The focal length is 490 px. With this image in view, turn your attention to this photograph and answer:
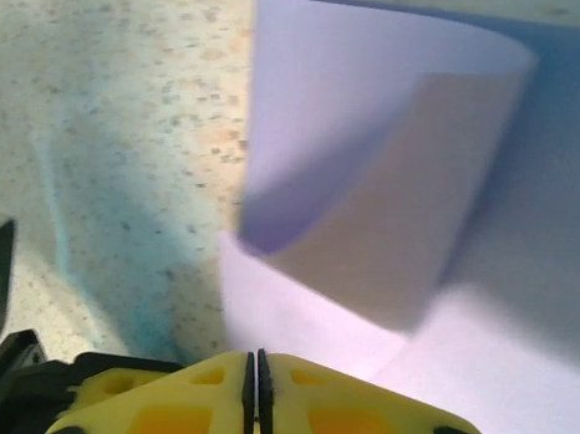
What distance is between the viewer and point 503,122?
88 mm

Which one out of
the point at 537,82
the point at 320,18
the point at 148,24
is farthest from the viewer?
the point at 148,24

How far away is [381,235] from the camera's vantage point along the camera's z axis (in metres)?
0.111

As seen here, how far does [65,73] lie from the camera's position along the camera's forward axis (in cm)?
18.1

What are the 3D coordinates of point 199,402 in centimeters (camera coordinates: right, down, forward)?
(-1.3, 2.7, 7.0)

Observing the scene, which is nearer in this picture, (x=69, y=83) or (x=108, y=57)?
(x=108, y=57)

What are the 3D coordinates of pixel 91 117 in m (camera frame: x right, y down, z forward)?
(-0.075, -0.038, 0.177)

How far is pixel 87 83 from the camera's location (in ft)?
0.564

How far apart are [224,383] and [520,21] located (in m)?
0.075

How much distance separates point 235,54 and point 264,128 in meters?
0.020

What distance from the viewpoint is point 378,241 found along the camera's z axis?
112mm

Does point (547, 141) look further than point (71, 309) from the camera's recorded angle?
No

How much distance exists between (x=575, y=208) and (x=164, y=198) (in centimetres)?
11.8

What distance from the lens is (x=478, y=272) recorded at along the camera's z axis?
0.327 feet

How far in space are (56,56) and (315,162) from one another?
12.7cm

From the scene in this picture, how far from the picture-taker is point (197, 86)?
0.135 m

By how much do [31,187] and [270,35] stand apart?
178 millimetres

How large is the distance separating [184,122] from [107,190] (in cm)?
6.1

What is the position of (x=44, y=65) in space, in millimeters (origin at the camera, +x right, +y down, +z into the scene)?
(-101, -63, 190)

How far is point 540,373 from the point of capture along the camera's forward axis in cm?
9.8

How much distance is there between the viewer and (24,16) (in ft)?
0.619

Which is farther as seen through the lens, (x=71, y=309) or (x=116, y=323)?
(x=71, y=309)

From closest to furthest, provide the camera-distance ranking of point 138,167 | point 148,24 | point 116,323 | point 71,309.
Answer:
point 148,24 → point 138,167 → point 116,323 → point 71,309
